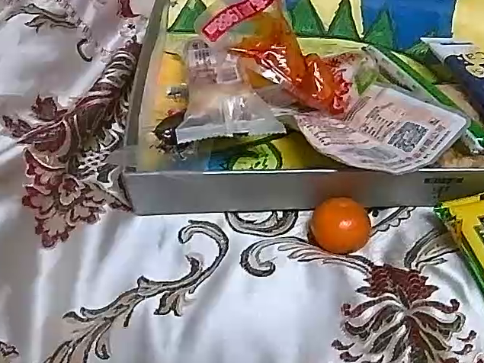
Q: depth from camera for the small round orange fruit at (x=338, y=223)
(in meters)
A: The camera is 0.308 meters from the small round orange fruit at (x=338, y=223).
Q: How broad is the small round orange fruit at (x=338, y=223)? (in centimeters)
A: Looks like 3.4 centimeters.
